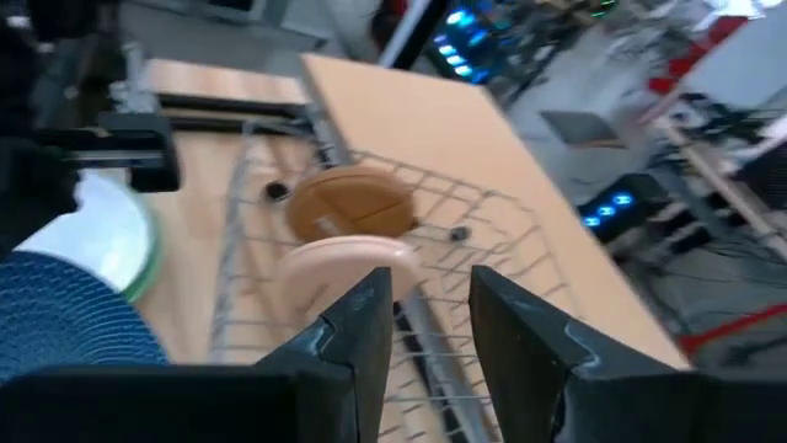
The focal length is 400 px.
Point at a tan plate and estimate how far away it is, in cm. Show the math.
Position in the image: (324, 268)
Endpoints: (279, 286), (418, 258)
Size in pixels = sqrt((418 - 279)**2 + (286 - 258)**2) = 142 px
True size ~ 16.0 cm
Distance = focal length * true size / size in pixels = 400 * 16.0 / 142 = 45.1 cm
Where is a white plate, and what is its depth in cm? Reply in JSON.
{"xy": [100, 238], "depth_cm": 49.7}
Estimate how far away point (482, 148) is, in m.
1.19
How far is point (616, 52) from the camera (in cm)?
492.0
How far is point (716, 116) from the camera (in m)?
2.44
